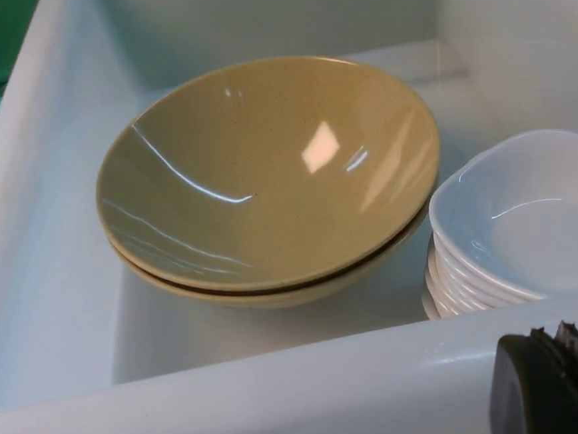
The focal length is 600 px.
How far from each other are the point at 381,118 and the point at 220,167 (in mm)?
127

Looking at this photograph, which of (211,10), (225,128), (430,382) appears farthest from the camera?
(211,10)

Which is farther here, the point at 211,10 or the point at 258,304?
the point at 211,10

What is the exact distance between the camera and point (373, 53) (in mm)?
660

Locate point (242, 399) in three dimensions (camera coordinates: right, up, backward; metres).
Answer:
(-0.016, -0.064, -0.210)

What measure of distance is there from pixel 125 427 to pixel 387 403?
0.486ft

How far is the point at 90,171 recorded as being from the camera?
456mm

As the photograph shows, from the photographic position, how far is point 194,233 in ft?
1.39

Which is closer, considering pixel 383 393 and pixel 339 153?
pixel 383 393

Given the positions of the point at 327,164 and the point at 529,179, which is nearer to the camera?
the point at 529,179

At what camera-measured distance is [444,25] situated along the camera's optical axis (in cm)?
64.1

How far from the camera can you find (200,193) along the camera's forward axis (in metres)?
0.45

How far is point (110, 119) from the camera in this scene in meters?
0.55

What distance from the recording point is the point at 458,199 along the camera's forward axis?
336 mm

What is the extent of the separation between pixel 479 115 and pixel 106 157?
33.3 centimetres

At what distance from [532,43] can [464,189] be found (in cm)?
19.6

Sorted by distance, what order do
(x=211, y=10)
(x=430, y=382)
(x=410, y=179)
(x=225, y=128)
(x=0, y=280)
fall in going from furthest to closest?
1. (x=211, y=10)
2. (x=225, y=128)
3. (x=410, y=179)
4. (x=0, y=280)
5. (x=430, y=382)

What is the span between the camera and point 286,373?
0.21 meters

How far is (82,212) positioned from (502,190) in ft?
0.91

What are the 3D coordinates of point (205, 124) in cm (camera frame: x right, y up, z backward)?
(-6.3, 7.0, -46.1)

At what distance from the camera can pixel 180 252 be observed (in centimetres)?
39.2

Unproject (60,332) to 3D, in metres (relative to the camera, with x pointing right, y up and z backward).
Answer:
(-0.127, -0.064, -0.343)
